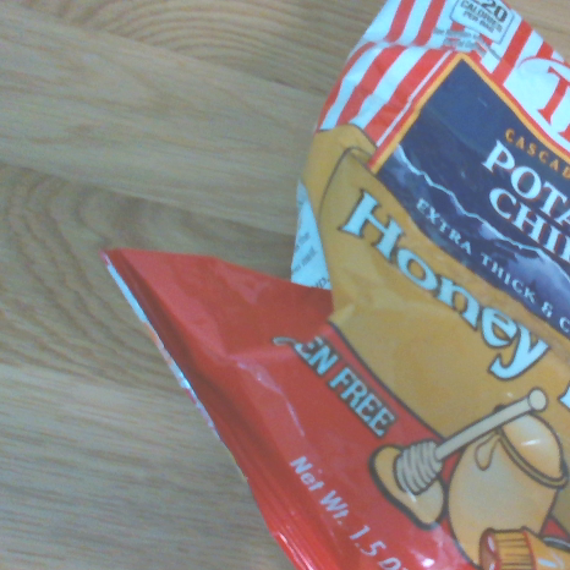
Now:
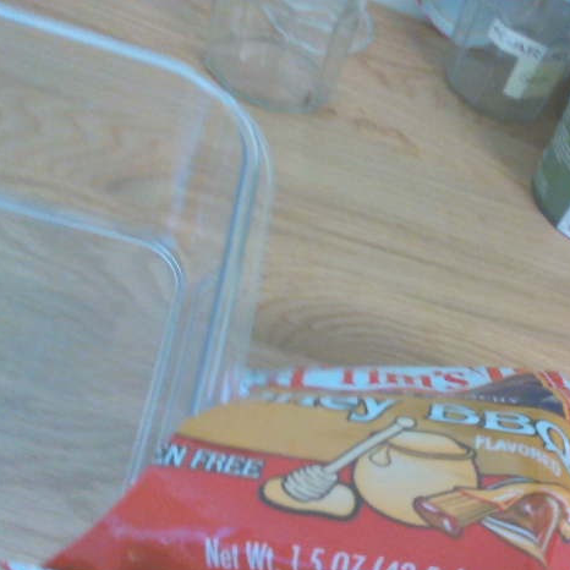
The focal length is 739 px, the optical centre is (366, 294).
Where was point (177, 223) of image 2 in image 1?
out of view
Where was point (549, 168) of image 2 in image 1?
out of view
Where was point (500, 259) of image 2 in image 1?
out of view
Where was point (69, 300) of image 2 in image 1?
out of view
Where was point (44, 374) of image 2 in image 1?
out of view
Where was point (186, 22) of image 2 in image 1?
out of view
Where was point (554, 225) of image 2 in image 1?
out of view
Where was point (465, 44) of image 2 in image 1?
out of view
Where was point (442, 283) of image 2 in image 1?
out of view
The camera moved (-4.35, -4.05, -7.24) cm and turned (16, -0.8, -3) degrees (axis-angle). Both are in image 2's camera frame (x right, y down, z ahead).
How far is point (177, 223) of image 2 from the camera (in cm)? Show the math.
Match in image 1: out of view, so can't triangulate
Depth ≈ 32.2 cm
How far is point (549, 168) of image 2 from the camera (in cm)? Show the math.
Match in image 1: out of view, so can't triangulate
Depth ≈ 40.0 cm
